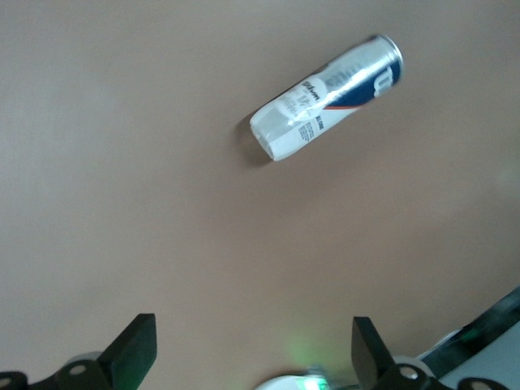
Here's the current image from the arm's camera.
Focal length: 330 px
Distance from the fingertips to the can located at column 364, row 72: 38 cm.
